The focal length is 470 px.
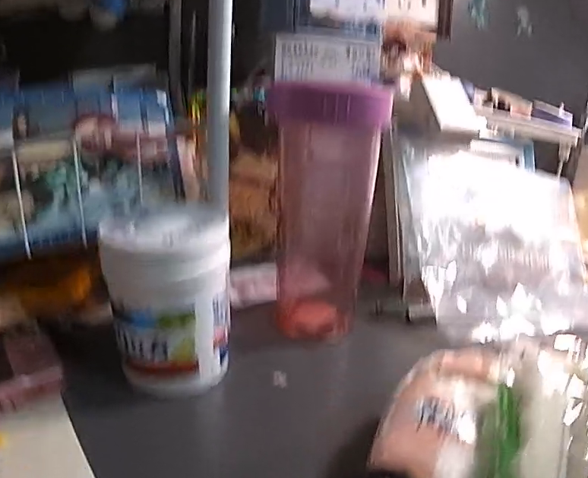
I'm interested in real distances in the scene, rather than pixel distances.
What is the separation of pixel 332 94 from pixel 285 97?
0.028 metres

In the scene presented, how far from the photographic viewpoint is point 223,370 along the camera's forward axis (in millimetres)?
267

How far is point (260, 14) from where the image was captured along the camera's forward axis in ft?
1.332

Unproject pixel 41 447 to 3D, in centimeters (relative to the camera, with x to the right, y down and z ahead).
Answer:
(-13.4, 10.2, 19.9)

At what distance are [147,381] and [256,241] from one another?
186 mm

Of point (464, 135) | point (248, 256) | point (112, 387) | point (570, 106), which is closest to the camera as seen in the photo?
point (112, 387)

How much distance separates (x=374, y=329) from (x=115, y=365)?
0.182m

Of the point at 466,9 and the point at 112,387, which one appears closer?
the point at 112,387

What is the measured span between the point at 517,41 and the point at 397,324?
0.506 m

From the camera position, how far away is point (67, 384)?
250 mm

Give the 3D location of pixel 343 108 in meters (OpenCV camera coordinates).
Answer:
(0.027, -0.073, 0.249)

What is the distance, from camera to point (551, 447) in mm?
160

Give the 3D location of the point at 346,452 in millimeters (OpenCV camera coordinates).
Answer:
(27, 107, 217)

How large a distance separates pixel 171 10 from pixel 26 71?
16.2cm

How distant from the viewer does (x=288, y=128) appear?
0.267 metres

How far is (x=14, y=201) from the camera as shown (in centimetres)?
25.6

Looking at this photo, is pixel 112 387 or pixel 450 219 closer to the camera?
pixel 112 387

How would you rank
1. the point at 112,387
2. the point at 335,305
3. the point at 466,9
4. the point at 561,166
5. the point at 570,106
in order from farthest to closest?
the point at 570,106, the point at 466,9, the point at 561,166, the point at 335,305, the point at 112,387

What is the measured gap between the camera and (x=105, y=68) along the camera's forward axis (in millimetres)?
447

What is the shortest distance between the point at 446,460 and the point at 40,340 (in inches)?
9.64

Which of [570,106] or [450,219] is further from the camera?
[570,106]

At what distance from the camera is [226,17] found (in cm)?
24.2

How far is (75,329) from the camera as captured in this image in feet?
1.005
